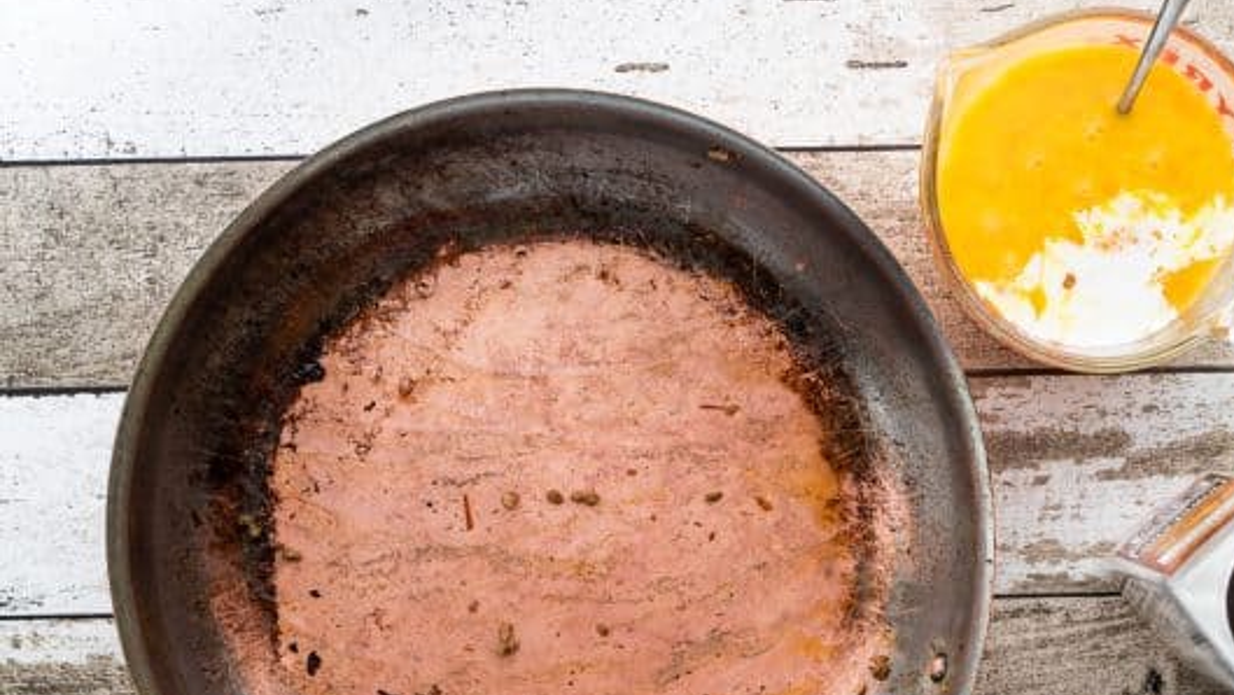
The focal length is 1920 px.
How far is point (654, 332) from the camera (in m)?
0.658
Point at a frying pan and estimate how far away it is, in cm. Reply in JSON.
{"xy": [479, 204], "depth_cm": 65.5}
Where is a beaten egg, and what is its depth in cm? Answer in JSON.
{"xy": [1085, 194], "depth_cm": 62.4}
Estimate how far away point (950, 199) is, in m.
0.624
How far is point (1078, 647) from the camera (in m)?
0.676
